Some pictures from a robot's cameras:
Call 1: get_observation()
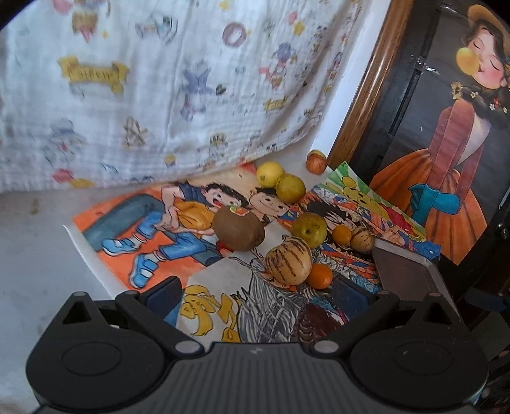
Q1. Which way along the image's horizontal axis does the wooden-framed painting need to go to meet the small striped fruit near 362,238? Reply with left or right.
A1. Left.

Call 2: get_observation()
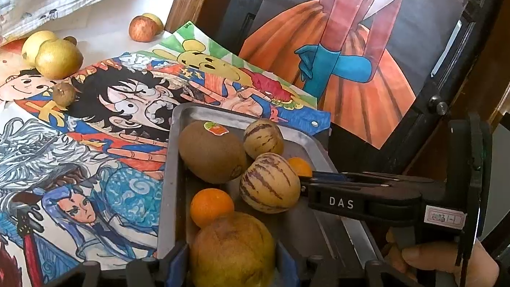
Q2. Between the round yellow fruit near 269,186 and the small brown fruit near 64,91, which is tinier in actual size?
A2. The small brown fruit.

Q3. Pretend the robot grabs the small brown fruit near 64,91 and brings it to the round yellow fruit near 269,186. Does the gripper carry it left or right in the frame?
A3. Right.

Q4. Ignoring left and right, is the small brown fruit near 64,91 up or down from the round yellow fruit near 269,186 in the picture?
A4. Up.

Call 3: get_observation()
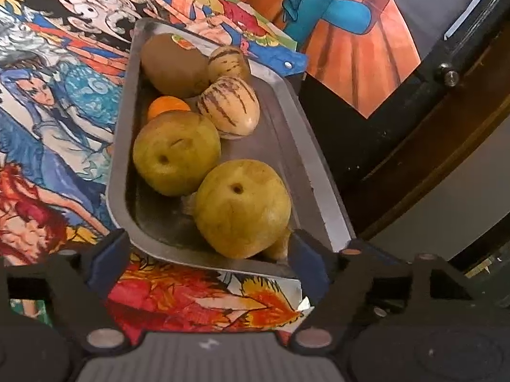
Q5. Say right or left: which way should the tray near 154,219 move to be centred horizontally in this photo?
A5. Right.

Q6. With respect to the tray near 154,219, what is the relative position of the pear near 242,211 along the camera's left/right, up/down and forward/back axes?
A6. Right: 4.7 cm, up: 1.0 cm, back: 2.8 cm.

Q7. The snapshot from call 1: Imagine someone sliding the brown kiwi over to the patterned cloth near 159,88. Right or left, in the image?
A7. Left.

